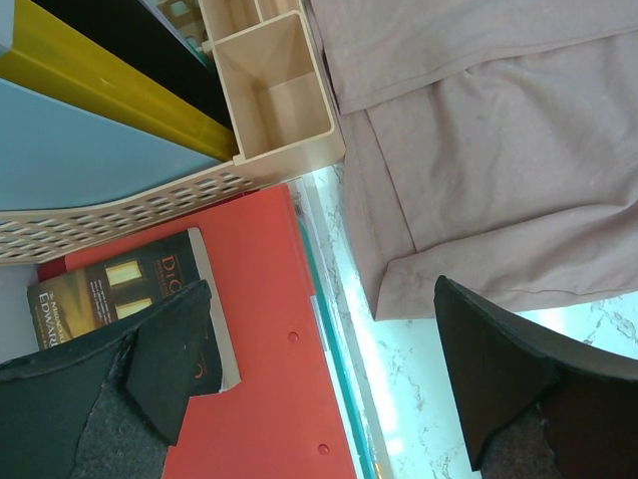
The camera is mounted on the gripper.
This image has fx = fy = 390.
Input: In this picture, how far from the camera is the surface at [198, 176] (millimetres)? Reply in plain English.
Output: In camera coordinates, the surface at [198, 176] has a depth of 262 mm.
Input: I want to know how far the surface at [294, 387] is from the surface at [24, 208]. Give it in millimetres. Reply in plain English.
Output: distance from the surface at [294, 387] to the surface at [24, 208] is roughly 213 mm
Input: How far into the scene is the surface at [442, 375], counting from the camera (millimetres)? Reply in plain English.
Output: The surface at [442, 375] sits 320 mm from the camera.
